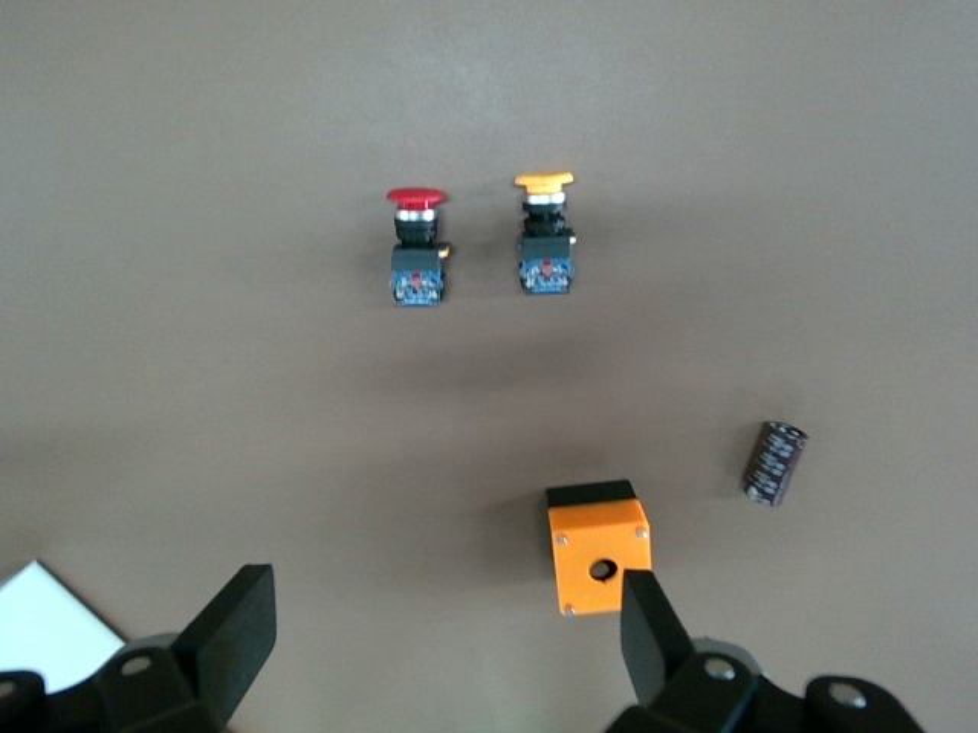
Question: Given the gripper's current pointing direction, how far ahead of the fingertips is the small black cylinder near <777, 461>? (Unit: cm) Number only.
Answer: 28.9

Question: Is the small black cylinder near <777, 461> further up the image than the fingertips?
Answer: yes

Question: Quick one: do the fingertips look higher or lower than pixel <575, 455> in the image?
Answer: lower

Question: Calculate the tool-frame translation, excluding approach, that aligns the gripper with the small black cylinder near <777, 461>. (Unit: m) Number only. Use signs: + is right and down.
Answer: (+0.235, +0.047)

